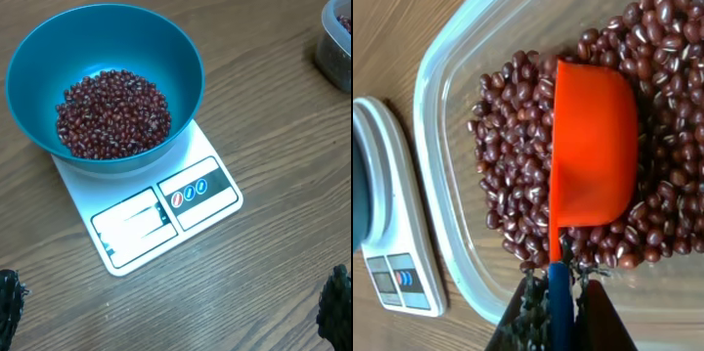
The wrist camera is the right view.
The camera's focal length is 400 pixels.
Operator: how long the orange-red scoop near (594, 138) in real life
(Unit: inches)
Robot: 2.1 inches
